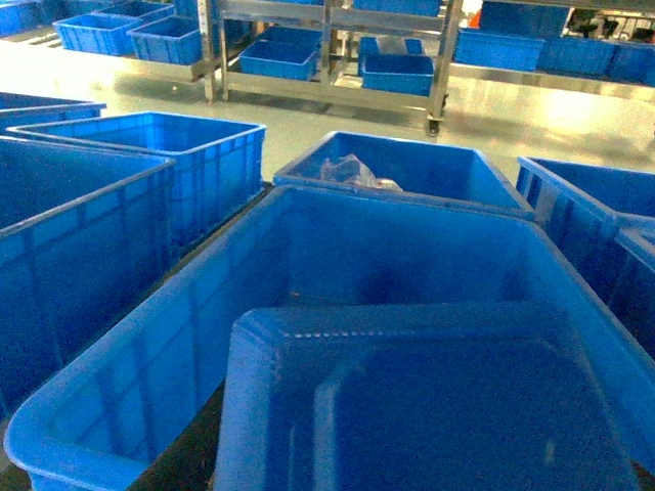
What is the distance between the camera and the point at (641, 254)? In cm, please. Round it. Spell it out.
Forty-four centimetres.
Depth of the point at (634, 383) from the viewer? In cm, please. Round it. Spell it out.
Twenty-six centimetres.
How far from the point at (519, 233) is the point at (239, 262)? In cm, please. Round it. Spell it out.
Thirty-three centimetres.
What's the distance from my viewpoint to the point at (324, 374)? In cm, please. Round it. Spell it out.
Ten centimetres.
The point at (239, 262) closer than the point at (170, 248)? Return a boolean.
True
